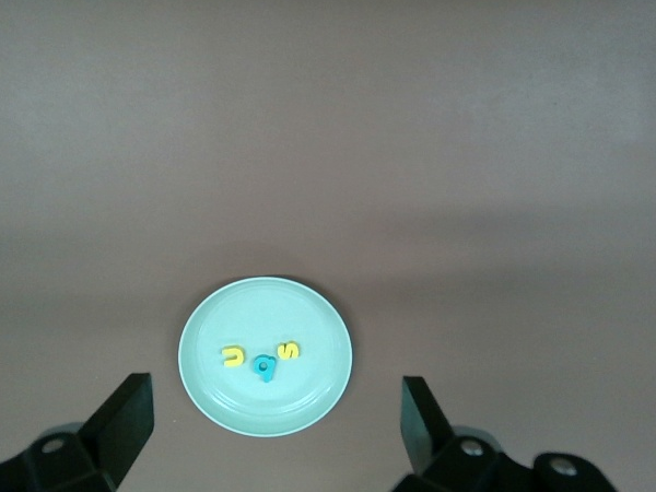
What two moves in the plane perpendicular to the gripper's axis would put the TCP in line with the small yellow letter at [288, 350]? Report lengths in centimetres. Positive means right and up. (-1, -12)
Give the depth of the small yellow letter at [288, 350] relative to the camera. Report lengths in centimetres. 49
